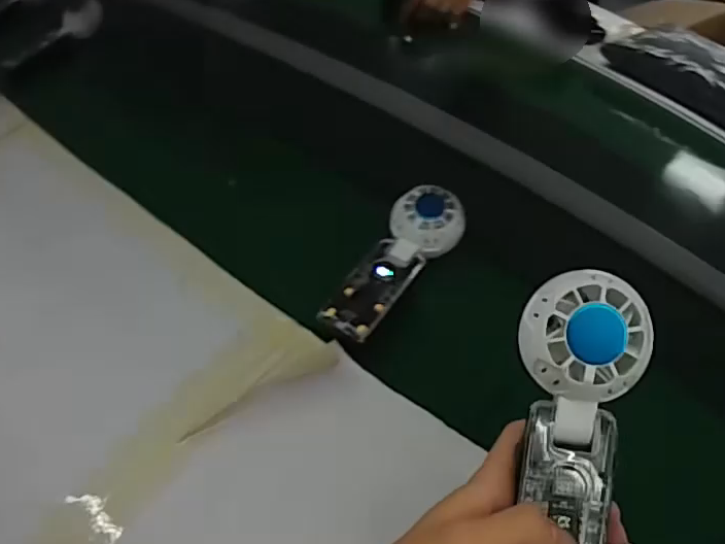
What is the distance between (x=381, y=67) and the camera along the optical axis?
3.252 ft

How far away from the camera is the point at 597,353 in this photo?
0.853 feet

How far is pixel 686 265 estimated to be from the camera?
590mm

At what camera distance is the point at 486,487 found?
0.890ft

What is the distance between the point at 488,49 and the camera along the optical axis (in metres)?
1.012

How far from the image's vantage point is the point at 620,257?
60.1cm

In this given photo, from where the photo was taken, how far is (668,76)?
0.867m

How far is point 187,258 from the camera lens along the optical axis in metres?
0.523
